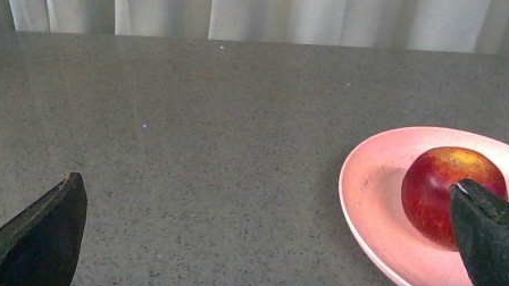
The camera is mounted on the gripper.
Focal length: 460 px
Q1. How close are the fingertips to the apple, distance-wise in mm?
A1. 312

